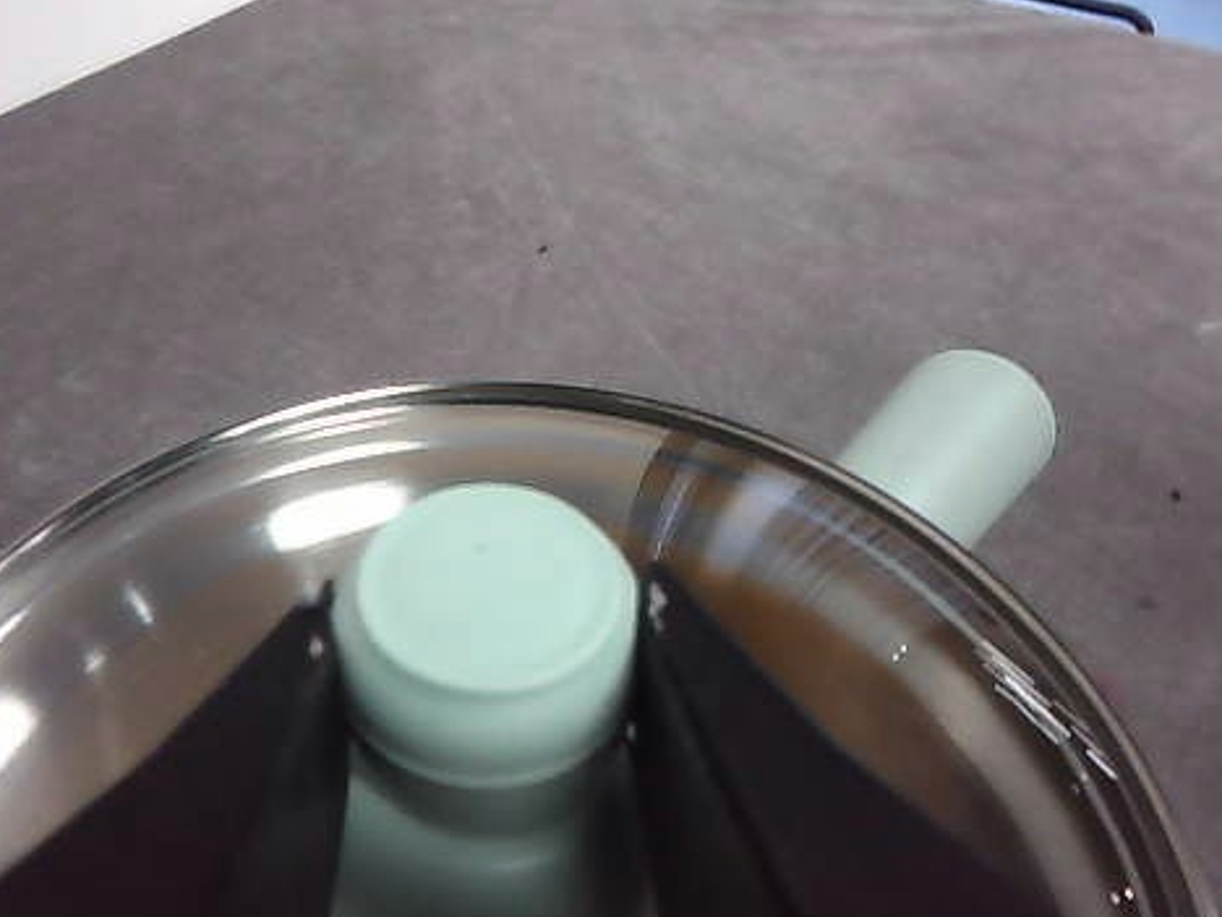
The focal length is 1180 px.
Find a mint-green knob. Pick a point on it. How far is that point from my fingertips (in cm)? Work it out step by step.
Where the fingertips would meet: pixel (499, 615), depth ≈ 12.3 cm
Mint-green knob: pixel (484, 610), depth ≈ 10.2 cm
Forward = object depth - fingertip depth = 10.2 - 12.3 = -2.1 cm
Right of the fingertips ≈ -0.1 cm
Down from the fingertips ≈ -0.6 cm
Total distance = sqrt(forward^2 + right^2 + down^2) = sqrt((-2.1)^2 + (-0.1)^2 + (-0.6)^2) = 2.2 cm
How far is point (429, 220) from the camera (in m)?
0.514
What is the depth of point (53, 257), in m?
0.491
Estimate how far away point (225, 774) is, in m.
0.084
